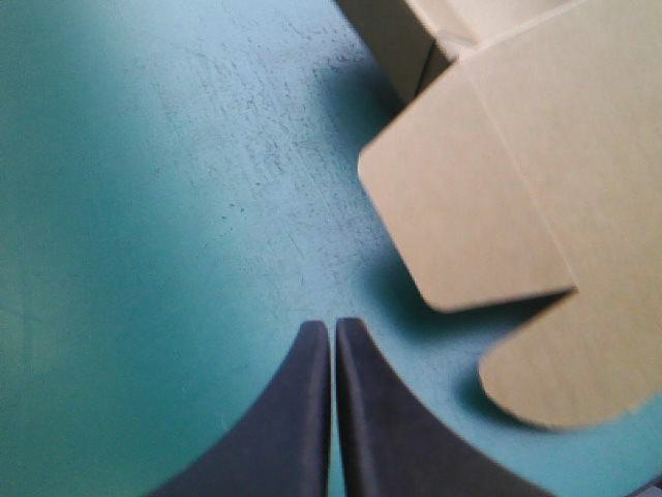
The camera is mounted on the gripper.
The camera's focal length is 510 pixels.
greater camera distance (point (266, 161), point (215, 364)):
Point (266, 161)
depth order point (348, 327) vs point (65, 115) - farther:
Point (65, 115)
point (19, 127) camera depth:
487mm
